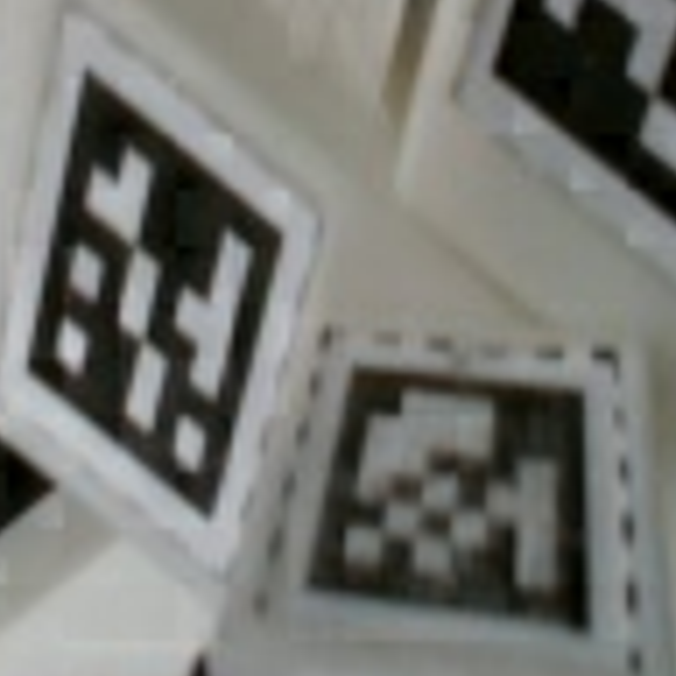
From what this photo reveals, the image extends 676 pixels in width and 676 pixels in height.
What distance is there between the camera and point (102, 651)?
0.209m

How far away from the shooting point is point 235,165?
108 mm

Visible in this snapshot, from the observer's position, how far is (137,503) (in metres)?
0.119

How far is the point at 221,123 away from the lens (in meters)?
0.108

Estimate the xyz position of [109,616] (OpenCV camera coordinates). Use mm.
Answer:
(-42, 28, 207)

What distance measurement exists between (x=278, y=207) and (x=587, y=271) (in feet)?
0.097

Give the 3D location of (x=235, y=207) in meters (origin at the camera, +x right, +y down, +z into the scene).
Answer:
(-0.010, -0.007, 0.109)

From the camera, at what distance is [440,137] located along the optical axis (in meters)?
0.102

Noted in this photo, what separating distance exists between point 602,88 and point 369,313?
0.025 metres

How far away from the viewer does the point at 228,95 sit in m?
0.107

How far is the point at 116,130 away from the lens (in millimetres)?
111

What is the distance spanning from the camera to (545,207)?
0.333ft

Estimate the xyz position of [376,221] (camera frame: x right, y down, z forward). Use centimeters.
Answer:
(0.4, -0.6, 10.6)

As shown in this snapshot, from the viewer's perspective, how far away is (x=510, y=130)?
10.1 cm
